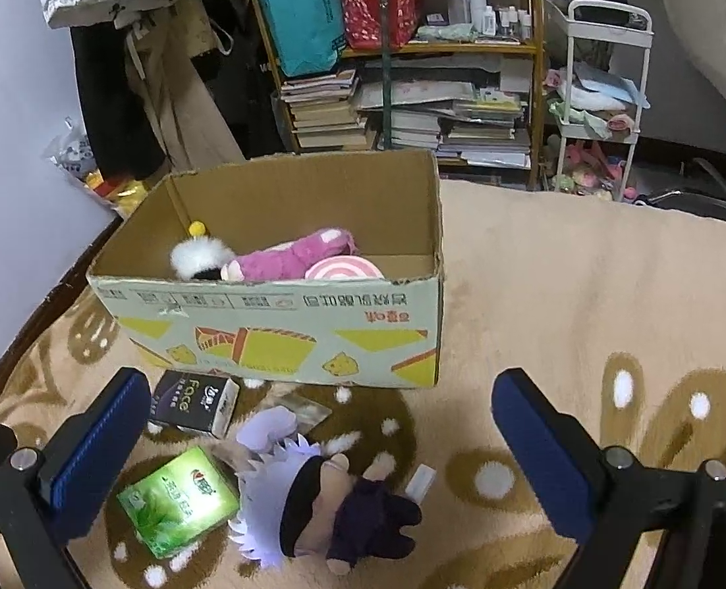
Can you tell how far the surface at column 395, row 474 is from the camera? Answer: 250 millimeters
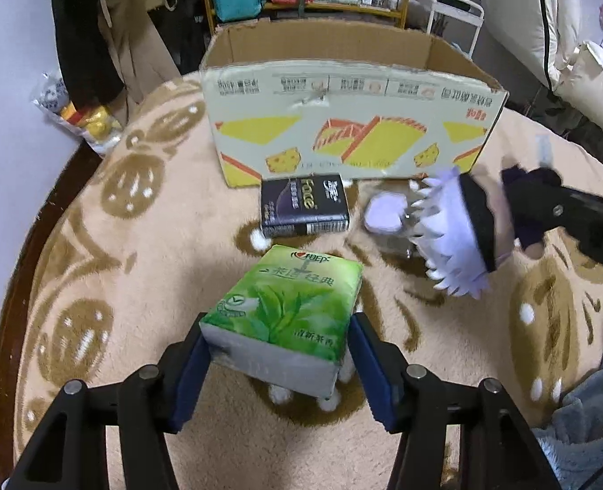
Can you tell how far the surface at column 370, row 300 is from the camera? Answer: 195 millimeters
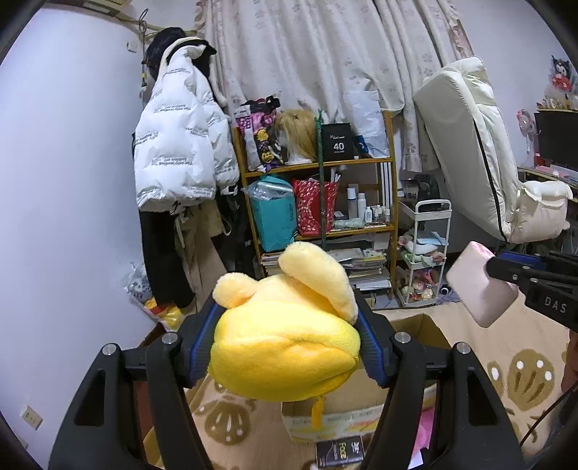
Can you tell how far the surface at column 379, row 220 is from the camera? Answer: 1041 millimeters
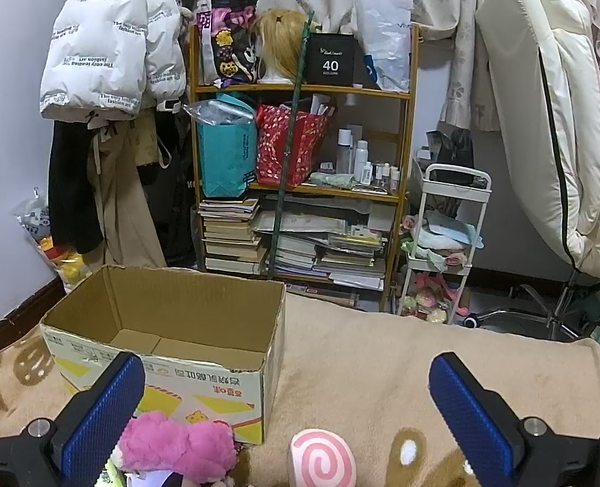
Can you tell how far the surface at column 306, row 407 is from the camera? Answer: 347 millimeters
